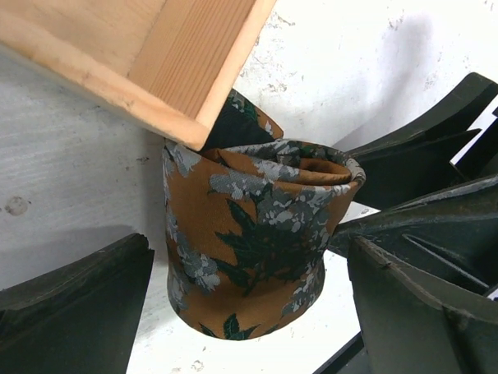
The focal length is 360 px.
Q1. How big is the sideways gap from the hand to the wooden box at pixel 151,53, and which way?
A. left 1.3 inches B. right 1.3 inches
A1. A

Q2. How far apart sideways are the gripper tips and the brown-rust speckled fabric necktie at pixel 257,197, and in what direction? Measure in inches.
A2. Right 0.2 inches

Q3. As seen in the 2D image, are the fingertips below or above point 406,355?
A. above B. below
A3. A

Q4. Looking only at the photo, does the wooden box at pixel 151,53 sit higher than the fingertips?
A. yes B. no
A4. A

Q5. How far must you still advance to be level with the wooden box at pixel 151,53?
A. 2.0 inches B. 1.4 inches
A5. B

